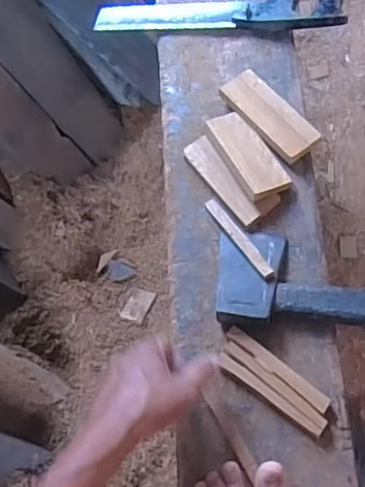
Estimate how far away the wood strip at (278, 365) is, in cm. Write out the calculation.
Opposite edges: (229, 329), (328, 409)
Physical size ≈ 13.1 cm
Size in the image = √((328 - 229)² + (409 - 329)²) = 127 px
Focal length ≈ 570 px
Distance from the camera = focal length · physical size / size in the image = 570 · 13.1 / 127 = 58.8 cm
